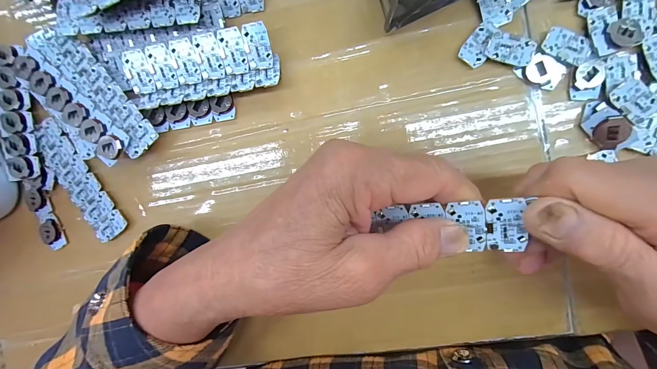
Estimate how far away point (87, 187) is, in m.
0.229
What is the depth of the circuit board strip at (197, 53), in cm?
20.7
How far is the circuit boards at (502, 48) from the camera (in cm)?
19.2
